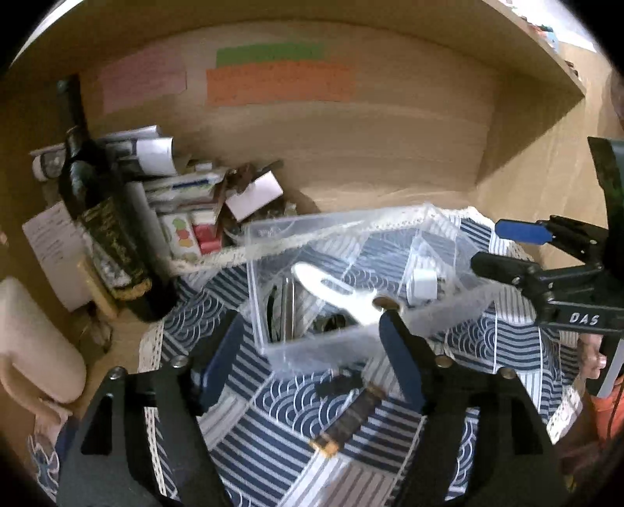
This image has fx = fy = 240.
What's the distance to the surface at (414, 174) from the camera position? (Unit: mm) -> From the viewpoint of this photo, the surface at (414, 174) is 402 mm away.
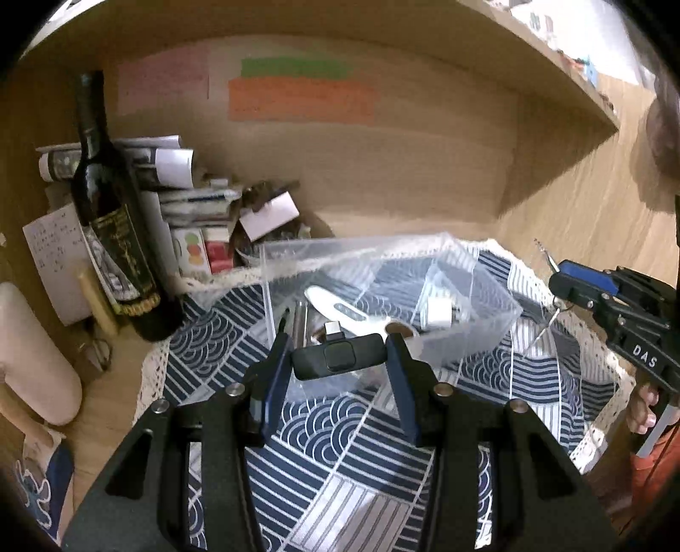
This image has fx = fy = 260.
What's the distance to the surface at (479, 406) from the camera position? (Unit: mm) -> From the viewpoint of this photo, the surface at (479, 406) is 66 mm away.
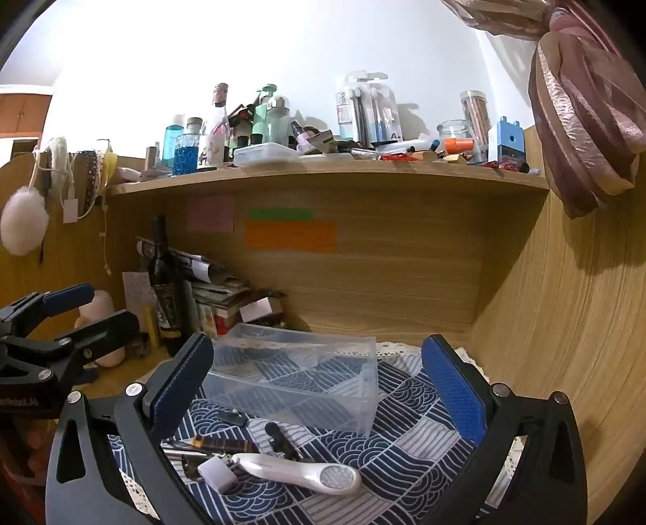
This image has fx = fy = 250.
What's the distance to the surface at (288, 373) from the camera position? (Unit: mm) -> From the viewpoint of this photo, the surface at (288, 373) is 420 mm away.
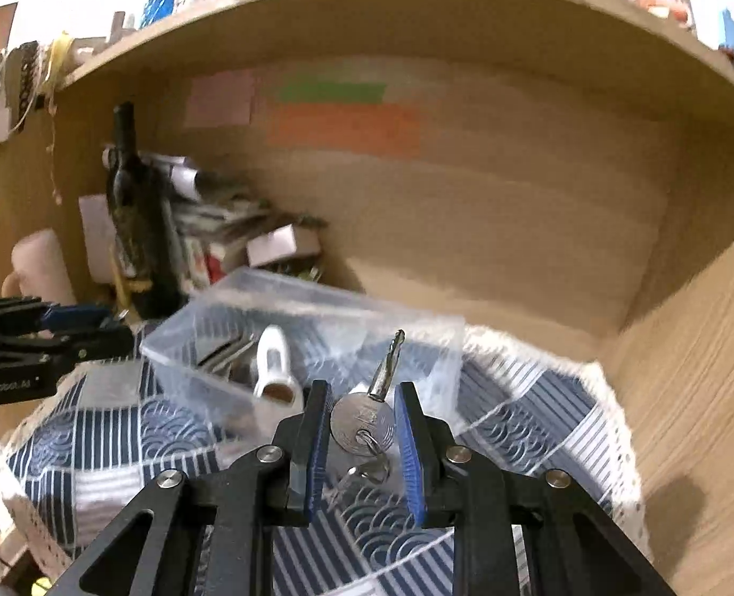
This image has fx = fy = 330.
What's the distance to the surface at (235, 213) from the camera position? (Unit: mm) -> From the viewpoint of this photo, the surface at (235, 213) is 373 mm away.
